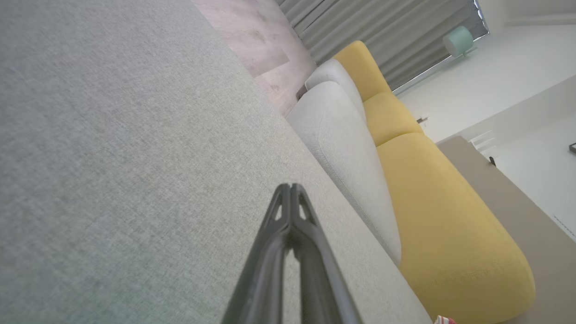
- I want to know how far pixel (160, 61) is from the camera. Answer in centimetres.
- 20.1 cm
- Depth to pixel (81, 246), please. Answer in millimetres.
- 99 mm
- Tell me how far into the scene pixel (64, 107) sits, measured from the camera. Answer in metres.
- 0.121 m
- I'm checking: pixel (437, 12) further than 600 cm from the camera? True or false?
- False
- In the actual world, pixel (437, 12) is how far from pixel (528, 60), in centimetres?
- 145.9 cm
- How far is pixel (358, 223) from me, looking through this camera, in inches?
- 16.4 in
